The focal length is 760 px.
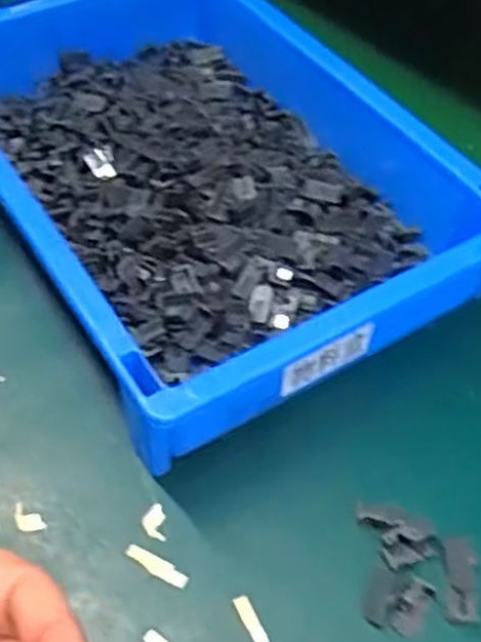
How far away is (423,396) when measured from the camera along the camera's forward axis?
1.206 feet

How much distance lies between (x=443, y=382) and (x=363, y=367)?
39 millimetres

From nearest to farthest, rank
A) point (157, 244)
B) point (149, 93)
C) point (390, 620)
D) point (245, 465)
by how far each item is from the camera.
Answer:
1. point (390, 620)
2. point (245, 465)
3. point (157, 244)
4. point (149, 93)

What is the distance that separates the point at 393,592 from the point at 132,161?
265mm

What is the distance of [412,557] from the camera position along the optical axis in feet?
1.034

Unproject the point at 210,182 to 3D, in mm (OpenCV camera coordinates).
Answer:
(-16, -75, 418)

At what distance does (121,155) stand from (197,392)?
7.52 inches

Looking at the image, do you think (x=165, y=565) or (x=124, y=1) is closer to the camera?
(x=165, y=565)

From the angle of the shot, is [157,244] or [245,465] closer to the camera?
[245,465]

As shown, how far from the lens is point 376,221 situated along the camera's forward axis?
0.421 meters

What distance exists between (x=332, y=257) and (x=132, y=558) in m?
0.185

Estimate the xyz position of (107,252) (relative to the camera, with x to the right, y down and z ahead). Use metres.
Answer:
(-0.070, -0.035, 0.400)

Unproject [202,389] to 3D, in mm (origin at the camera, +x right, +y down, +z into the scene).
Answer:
(-15, 27, 298)

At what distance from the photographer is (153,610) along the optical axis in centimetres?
30.9

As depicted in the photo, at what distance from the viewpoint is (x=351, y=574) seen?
0.313 meters

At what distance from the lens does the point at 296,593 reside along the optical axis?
31.0 cm

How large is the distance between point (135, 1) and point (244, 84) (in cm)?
8.5

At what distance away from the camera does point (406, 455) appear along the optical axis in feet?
1.142

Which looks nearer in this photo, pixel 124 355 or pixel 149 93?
pixel 124 355

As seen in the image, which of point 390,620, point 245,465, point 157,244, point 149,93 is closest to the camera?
point 390,620

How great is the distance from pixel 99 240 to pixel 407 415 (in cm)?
18.3

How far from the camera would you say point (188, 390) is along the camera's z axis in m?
0.297

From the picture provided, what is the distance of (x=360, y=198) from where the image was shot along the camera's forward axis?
432 millimetres
